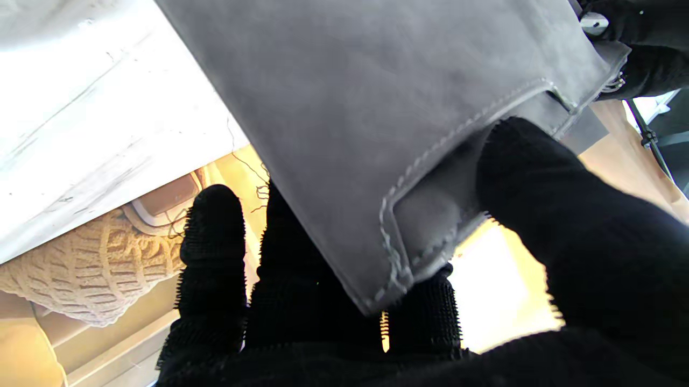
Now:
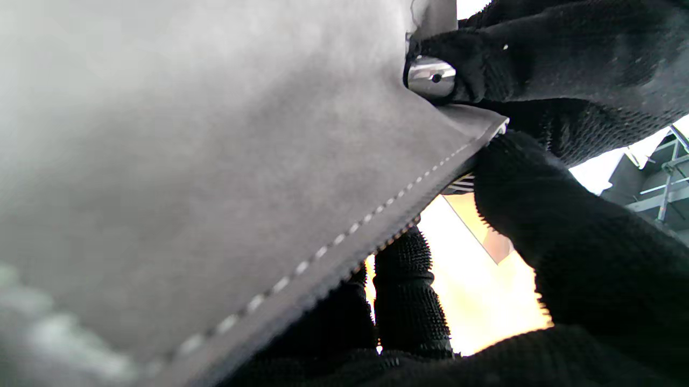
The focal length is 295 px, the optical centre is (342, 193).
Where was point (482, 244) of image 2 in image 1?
hidden
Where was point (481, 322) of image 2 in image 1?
hidden
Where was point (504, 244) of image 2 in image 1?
hidden
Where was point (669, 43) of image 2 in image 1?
out of view
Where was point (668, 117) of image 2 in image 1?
out of view
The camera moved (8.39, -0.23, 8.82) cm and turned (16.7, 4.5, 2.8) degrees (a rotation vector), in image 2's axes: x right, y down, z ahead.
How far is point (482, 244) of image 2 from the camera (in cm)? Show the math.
Match in image 1: hidden, so can't triangulate
Depth by eye: about 67.2 cm
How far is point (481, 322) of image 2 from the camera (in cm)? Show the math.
Match in image 1: hidden, so can't triangulate
Depth by eye: about 56.3 cm
